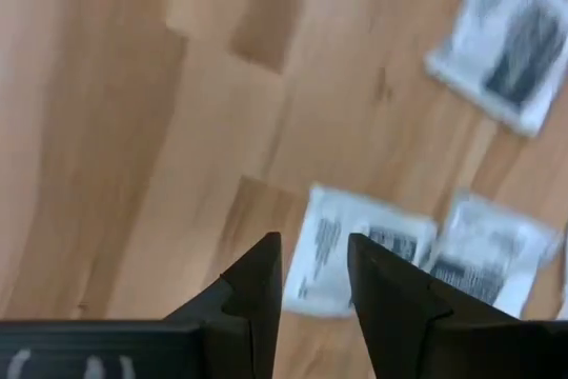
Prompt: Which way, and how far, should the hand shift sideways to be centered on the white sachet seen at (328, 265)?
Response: right: 0.3 inches

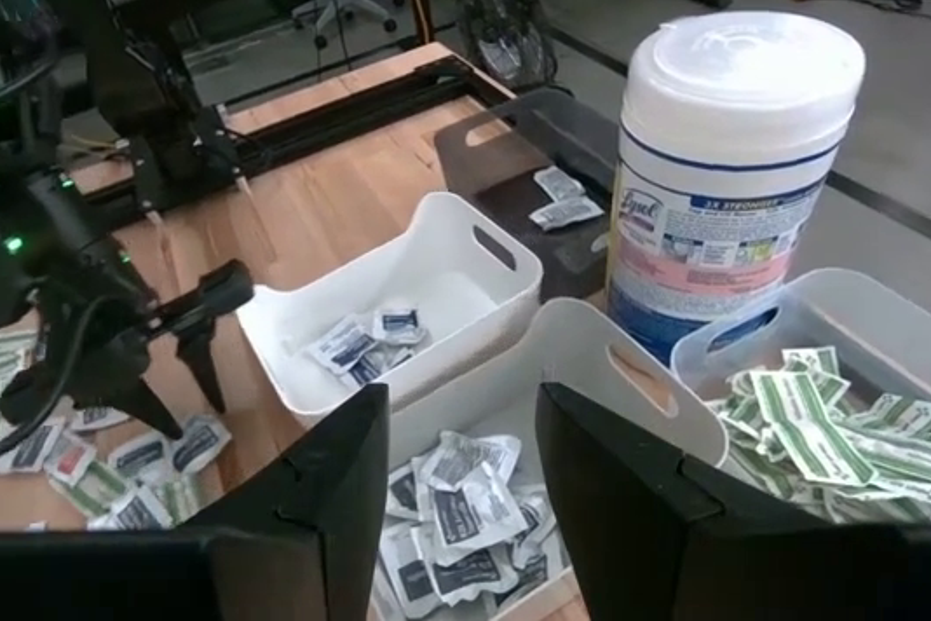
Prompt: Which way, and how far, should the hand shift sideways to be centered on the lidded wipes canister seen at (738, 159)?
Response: right: 5.5 inches

